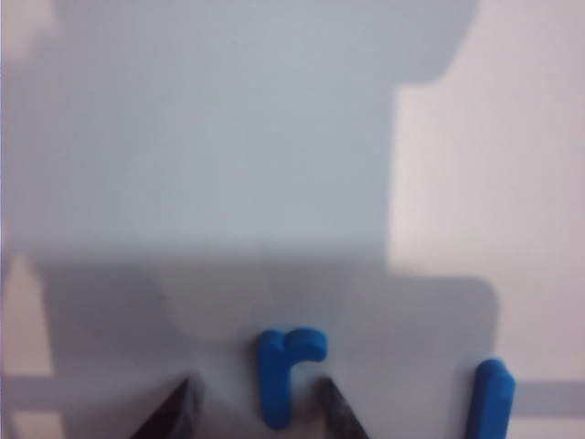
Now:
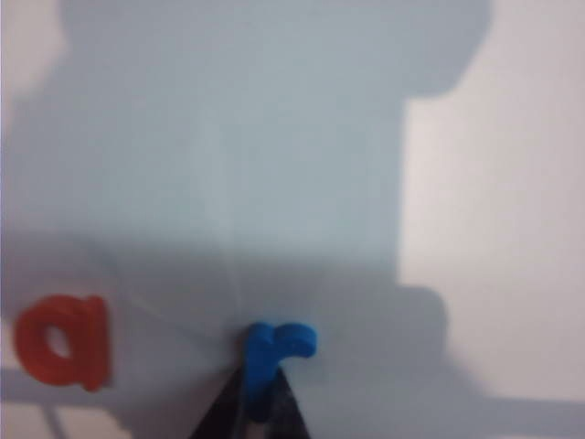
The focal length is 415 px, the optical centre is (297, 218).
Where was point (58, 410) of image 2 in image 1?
out of view
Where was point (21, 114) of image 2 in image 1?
out of view
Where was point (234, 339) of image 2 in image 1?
moved
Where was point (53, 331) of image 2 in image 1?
out of view
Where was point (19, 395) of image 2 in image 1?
out of view
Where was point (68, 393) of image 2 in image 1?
out of view
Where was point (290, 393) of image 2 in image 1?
on the gripper
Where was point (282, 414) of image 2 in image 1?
on the gripper
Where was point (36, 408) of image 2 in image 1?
out of view
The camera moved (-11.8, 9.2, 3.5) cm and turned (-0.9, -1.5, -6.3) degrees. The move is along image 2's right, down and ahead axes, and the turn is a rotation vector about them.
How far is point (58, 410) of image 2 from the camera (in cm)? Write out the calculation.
In image 1: out of view, so can't triangulate
Depth by eye ≈ 10.9 cm
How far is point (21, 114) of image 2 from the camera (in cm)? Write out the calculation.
In image 1: out of view, so can't triangulate
Depth by eye ≈ 8.9 cm
